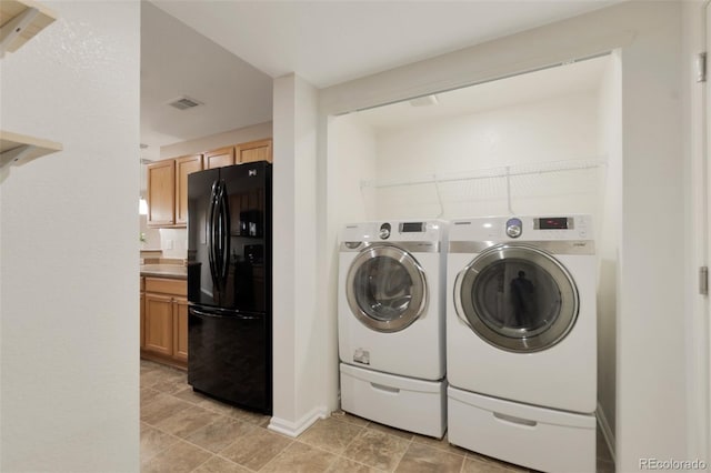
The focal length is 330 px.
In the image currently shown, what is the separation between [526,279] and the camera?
1.82 metres

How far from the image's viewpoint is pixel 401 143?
126 inches

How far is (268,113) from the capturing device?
3309 millimetres

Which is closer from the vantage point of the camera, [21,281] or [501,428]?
[21,281]

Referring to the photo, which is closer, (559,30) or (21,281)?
(21,281)

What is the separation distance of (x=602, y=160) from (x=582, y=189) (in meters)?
0.47

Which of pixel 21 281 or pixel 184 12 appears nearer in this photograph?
pixel 21 281

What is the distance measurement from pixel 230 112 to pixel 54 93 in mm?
2291

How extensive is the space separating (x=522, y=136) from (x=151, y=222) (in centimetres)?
401

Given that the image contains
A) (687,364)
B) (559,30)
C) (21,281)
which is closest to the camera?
(21,281)

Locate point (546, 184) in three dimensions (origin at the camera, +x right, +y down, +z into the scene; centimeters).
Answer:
(148, -40, 257)

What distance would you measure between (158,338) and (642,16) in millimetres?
4208

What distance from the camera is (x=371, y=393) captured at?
7.30 ft

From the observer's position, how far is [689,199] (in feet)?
4.73

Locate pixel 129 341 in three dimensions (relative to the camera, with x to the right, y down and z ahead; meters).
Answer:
(-0.89, 0.41, 1.30)

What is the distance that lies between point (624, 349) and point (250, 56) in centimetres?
255

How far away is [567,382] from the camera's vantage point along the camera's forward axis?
1677mm

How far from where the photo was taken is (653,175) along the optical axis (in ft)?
5.00

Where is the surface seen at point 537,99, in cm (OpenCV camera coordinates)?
(144, -109, 263)

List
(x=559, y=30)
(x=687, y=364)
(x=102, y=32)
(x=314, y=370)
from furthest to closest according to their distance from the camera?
(x=314, y=370) > (x=559, y=30) > (x=687, y=364) > (x=102, y=32)

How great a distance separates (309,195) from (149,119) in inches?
87.7

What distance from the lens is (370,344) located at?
2.23m

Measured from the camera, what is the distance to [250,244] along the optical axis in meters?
2.34
